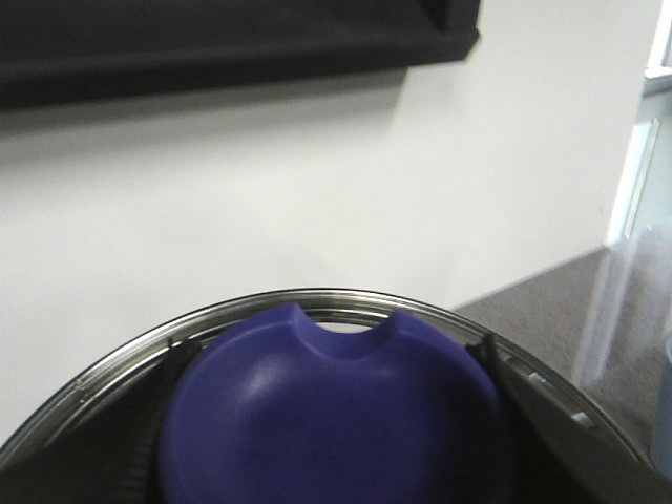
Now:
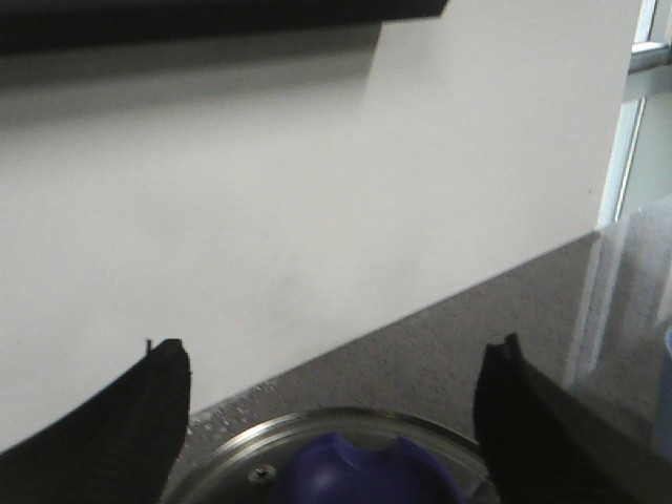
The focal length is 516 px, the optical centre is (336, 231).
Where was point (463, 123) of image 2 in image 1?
[480, 147]
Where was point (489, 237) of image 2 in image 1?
[504, 251]
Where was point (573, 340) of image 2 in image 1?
[581, 348]
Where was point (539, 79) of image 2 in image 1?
[551, 106]
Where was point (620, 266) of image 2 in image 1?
[628, 280]
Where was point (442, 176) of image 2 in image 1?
[460, 195]
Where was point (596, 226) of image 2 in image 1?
[606, 241]
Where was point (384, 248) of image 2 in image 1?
[407, 259]
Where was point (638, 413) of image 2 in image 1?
[640, 415]
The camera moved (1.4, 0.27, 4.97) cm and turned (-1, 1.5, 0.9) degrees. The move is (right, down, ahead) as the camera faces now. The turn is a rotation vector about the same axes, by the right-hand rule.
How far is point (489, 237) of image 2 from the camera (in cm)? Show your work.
Match in image 1: (504, 251)
Lens distortion: small
Without the rotation = (504, 251) rotated by (1, -1.5, -0.9) degrees = (489, 239)
Parallax in y = 239 − 237 = 2 px, too small to triangulate
Depth by eye ≈ 58.4 cm
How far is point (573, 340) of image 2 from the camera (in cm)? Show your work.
Match in image 1: (581, 348)
Lens distortion: small
Without the rotation = (581, 348) rotated by (1, -1.5, -0.9) degrees = (565, 334)
Parallax in x = 565 − 573 = -8 px, too small to triangulate
Depth by eye ≈ 53.4 cm
